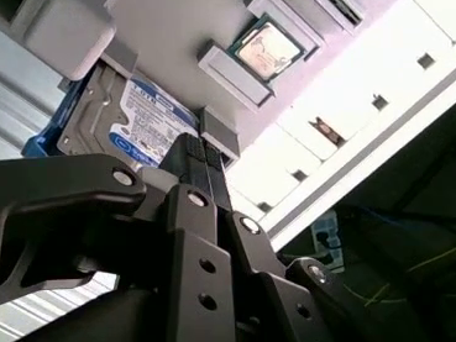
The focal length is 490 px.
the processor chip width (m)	0.034
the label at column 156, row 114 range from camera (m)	0.308
